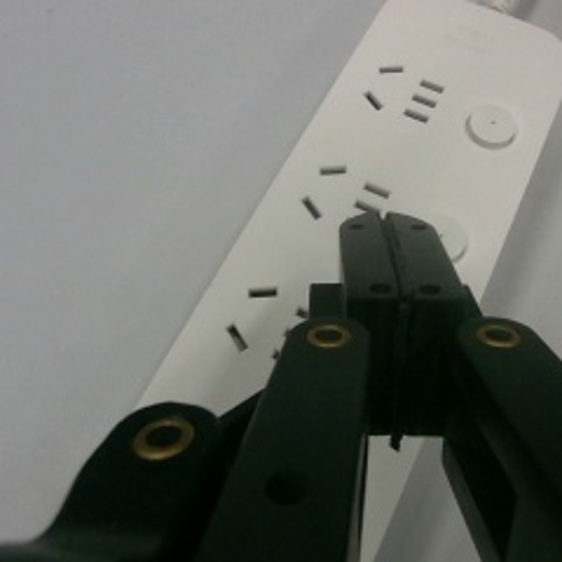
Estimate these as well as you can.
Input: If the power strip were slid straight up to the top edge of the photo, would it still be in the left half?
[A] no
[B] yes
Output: A
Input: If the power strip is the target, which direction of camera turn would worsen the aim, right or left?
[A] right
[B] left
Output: B
